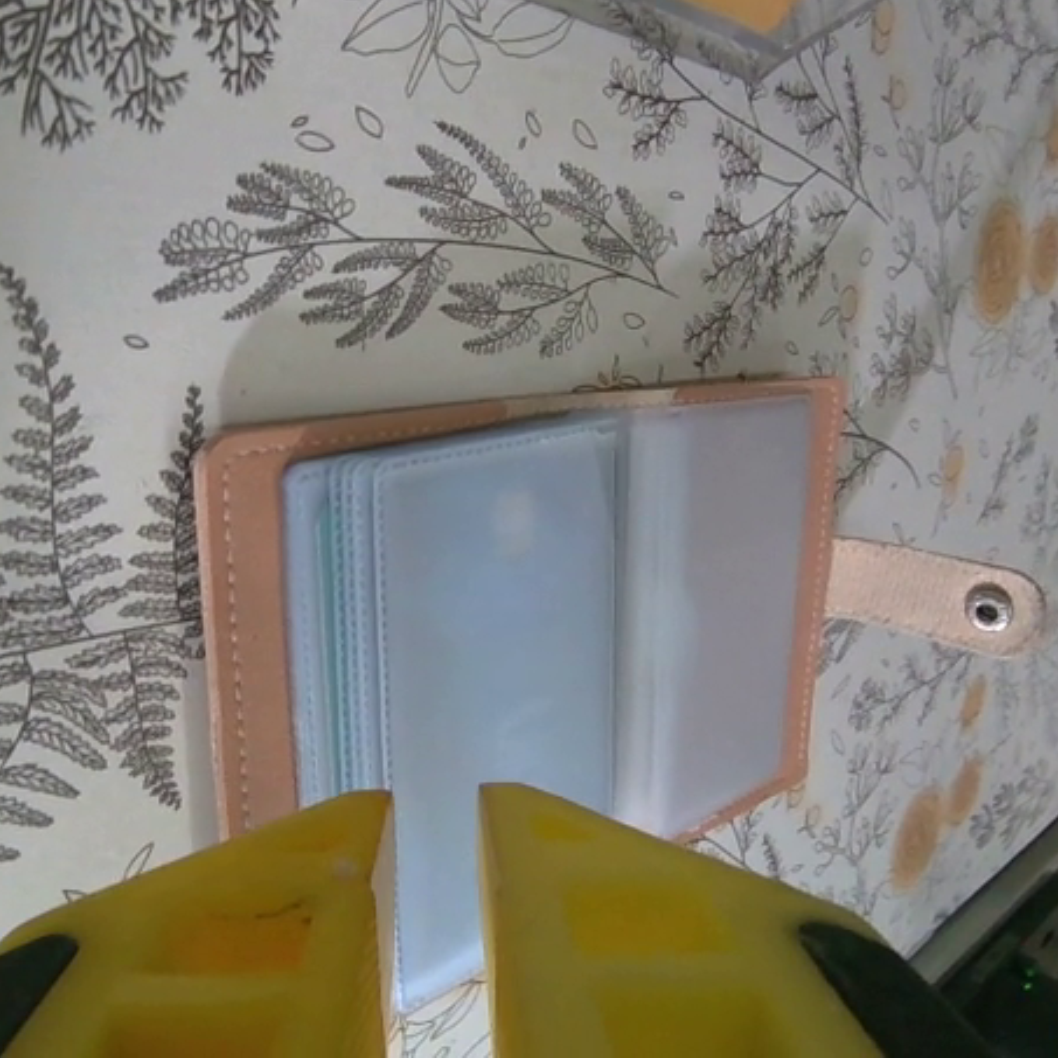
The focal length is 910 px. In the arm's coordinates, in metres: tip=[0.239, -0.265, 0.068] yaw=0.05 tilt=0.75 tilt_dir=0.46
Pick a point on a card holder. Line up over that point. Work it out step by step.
Card holder: pixel (531, 615)
Going straight down, the gripper lands at: (221, 699)
Error right in the image: about 0.055 m
Error up in the image: about 0.002 m
Image right, in the arm's axes = (cos(yaw), sin(yaw)) = (cos(0.05), sin(0.05)) = (0.999, 0.050)
Image up, in the arm's axes = (-sin(yaw), cos(yaw)) = (-0.050, 0.999)
Move = error right * image right + error up * image up = 0.055 * (0.999, 0.050) + 0.002 * (-0.050, 0.999) = (0.055, 0.005) m
Target = tip + move = (0.239, -0.265) + (0.055, 0.005) = (0.294, -0.260) m
Length of the move = sqrt(0.055^2 + 0.005^2) = 0.055 m
Lined up to begin with (within 0.02 m)? 0.055 >= 0.02, so no
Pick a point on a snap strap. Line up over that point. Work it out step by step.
Snap strap: pixel (940, 599)
Going straight down, the gripper lands at: (221, 699)
Error right in the image: about 0.174 m
Error up in the image: about -0.014 m (as if seen from straight overhead; perspective puts the point's pixel above the landing spot)
Image right, in the arm's axes = (cos(yaw), sin(yaw)) = (cos(0.05), sin(0.05)) = (0.999, 0.050)
Image up, in the arm's axes = (-sin(yaw), cos(yaw)) = (-0.050, 0.999)
Move = error right * image right + error up * image up = 0.174 * (0.999, 0.050) + (-0.014) * (-0.050, 0.999) = (0.175, -0.005) m
Target = tip + move = (0.239, -0.265) + (0.175, -0.005) = (0.414, -0.270) m
Length of the move = sqrt(0.175^2 + (-0.005)^2) = 0.175 m
Lined up to begin with (within 0.02 m)? 0.175 >= 0.02, so no
